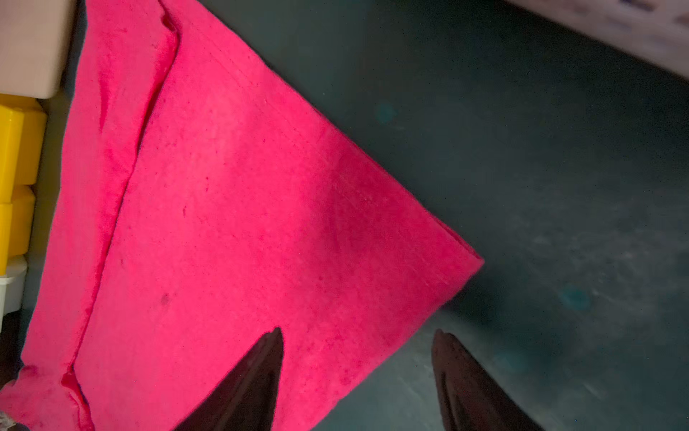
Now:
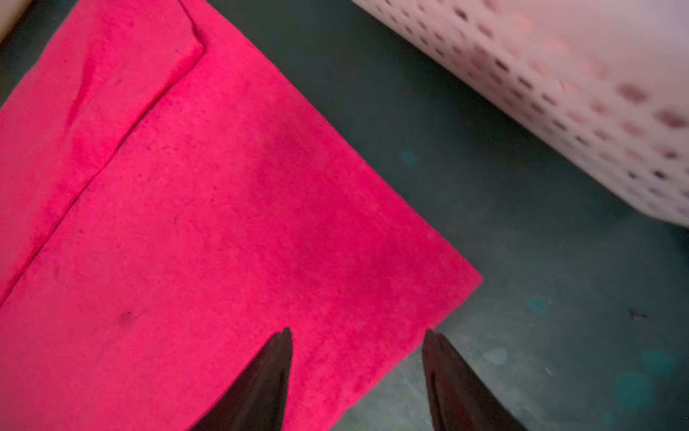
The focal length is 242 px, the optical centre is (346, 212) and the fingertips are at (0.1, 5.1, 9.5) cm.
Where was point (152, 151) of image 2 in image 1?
[160, 150]
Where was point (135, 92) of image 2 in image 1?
[135, 95]
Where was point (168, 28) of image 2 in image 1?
[149, 23]
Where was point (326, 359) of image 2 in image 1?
[313, 348]
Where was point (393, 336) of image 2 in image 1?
[376, 328]
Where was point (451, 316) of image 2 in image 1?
[445, 309]
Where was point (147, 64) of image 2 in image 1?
[140, 66]
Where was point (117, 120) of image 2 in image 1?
[128, 125]
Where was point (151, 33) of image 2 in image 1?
[139, 34]
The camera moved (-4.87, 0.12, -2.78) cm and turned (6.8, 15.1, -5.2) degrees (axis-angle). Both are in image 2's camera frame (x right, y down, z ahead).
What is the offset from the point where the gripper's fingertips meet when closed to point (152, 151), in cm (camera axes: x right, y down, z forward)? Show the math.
Same point in image 1: (160, 150)
Lens distortion: small
Corrected for the turn = (160, 150) rotated by (-6.8, -15.1, 5.2) degrees = (47, 142)
Disparity in x = 47 − 152 = -105 px
Pixels from centre = 47 − 346 = -299 px
Depth = (focal length × move right − pixels from centre × move ahead) / disparity = (242 × (-4.87) − (-299) × (-2.78)) / (-105) = (-1178.54 − 831.22) / (-105) = -2009.76 / (-105) = 19.1 cm
Right of the camera ≈ -15.4 cm
Down from the camera ≈ -4.5 cm
Offset = (right, down, depth) − fingertips = (-15.4, -4.5, 19.1) − (0.1, 5.1, 9.5) = (-15.5, -9.6, 9.6) cm
Is that point where the fingertips would close? no
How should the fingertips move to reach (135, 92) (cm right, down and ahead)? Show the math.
Same point in image 1: (135, 95)
Lens distortion: small
Corrected for the turn = (135, 95) rotated by (-6.8, -15.1, 5.2) degrees = (23, 71)
Disparity in x = 23 − 135 = -112 px
Pixels from centre = 23 − 346 = -323 px
Depth = (focal length × move right − pixels from centre × move ahead) / disparity = (242 × (-4.87) − (-323) × (-2.78)) / (-112) = (-1178.54 − 897.94) / (-112) = -2076.48 / (-112) = 18.5 cm
Right of the camera ≈ -16.3 cm
Down from the camera ≈ -8.7 cm
Offset = (right, down, depth) − fingertips = (-16.3, -8.7, 18.5) − (0.1, 5.1, 9.5) = (-16.4, -13.8, 9.0) cm
Is that point where the fingertips would close? no
